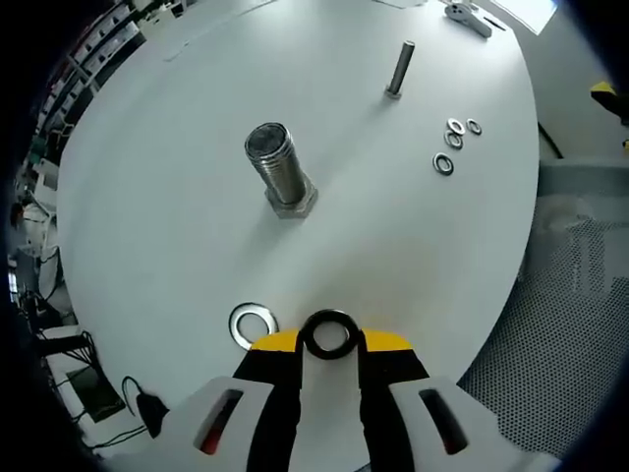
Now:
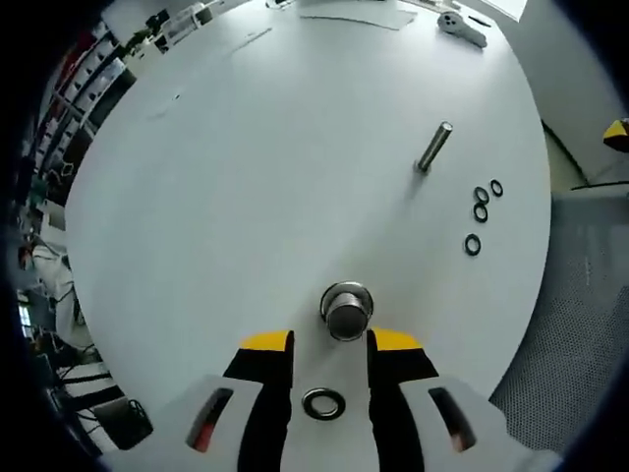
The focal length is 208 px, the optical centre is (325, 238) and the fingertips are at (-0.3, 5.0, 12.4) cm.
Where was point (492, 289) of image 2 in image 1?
[468, 219]
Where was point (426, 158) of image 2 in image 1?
[395, 81]
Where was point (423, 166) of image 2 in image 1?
[393, 89]
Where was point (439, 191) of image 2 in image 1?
[410, 116]
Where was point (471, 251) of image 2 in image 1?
[441, 170]
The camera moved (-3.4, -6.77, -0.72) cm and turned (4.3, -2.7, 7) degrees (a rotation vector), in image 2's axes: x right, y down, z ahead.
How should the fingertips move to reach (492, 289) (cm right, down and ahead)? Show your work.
Same point in image 1: (468, 219)
Lens distortion: too large to triangulate
Depth by eye ≈ 14.2 cm
Right of the camera ≈ 15.6 cm
Down from the camera ≈ 4.8 cm
Offset = (right, down, depth) − fingertips = (15.6, 4.8, 14.2) − (-0.3, 5.0, 12.4) = (15.9, -0.2, 1.8) cm
Would the fingertips close on that exact spot? no
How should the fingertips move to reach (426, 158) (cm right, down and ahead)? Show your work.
Same point in image 1: (395, 81)
Lens distortion: too large to triangulate
Depth by eye ≈ 15.2 cm
Right of the camera ≈ 8.5 cm
Down from the camera ≈ -6.7 cm
Offset = (right, down, depth) − fingertips = (8.5, -6.7, 15.2) − (-0.3, 5.0, 12.4) = (8.8, -11.7, 2.8) cm
Would the fingertips close on that exact spot? no
